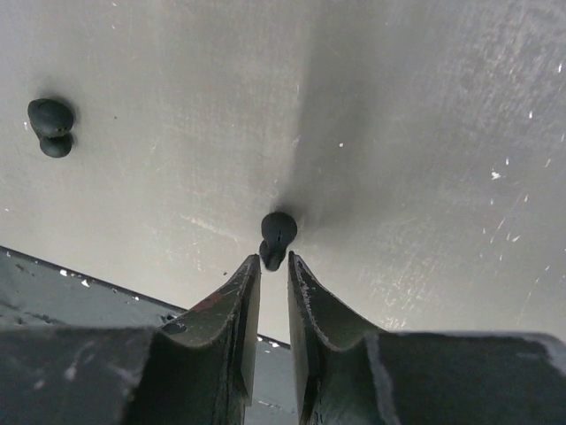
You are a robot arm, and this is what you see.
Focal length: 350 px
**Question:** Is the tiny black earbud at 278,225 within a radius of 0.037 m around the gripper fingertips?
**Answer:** Yep

